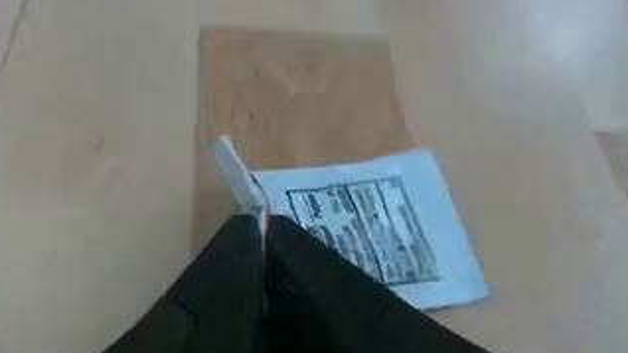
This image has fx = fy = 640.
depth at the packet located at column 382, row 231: 12.6 cm
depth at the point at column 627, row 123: 16.2 cm
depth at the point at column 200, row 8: 15.6 cm
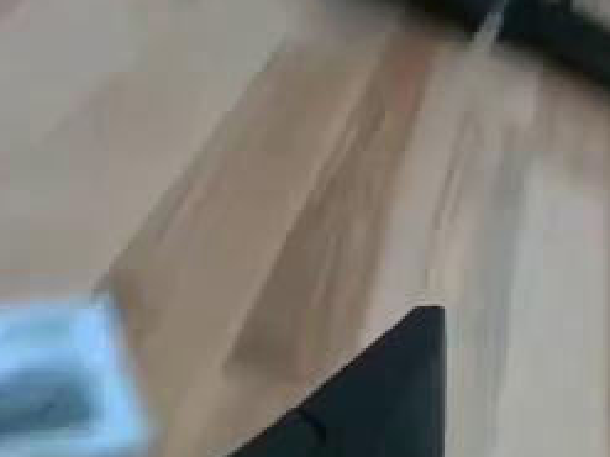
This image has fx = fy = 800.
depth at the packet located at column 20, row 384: 22.0 cm
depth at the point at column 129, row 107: 31.6 cm
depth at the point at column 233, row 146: 31.9 cm
